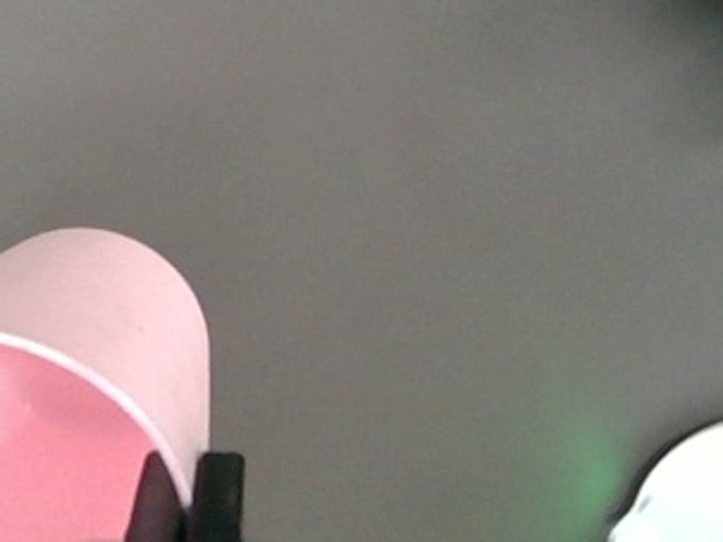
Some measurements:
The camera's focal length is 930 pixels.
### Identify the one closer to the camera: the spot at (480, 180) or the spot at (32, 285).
spot at (32, 285)

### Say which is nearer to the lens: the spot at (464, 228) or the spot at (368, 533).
spot at (464, 228)

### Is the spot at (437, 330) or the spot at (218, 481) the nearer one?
spot at (218, 481)

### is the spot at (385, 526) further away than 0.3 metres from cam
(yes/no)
Yes

